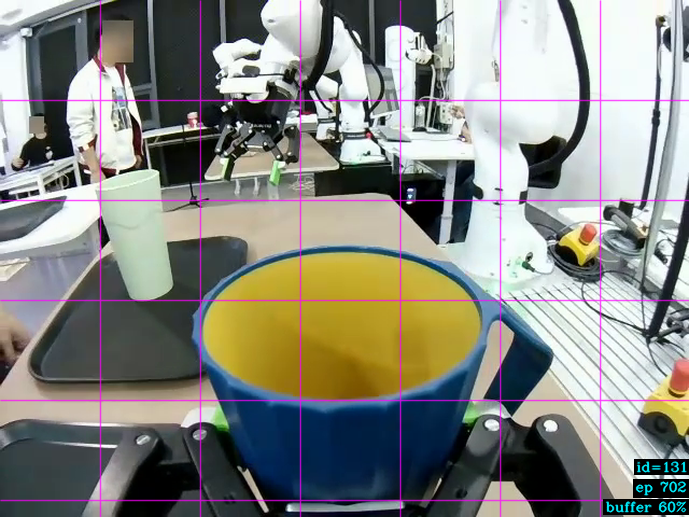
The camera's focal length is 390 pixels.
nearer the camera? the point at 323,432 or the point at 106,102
point at 323,432
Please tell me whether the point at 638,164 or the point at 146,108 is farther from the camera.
point at 146,108
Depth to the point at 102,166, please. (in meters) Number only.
1.66
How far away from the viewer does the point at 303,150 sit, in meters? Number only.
2.02
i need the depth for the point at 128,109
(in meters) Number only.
1.77
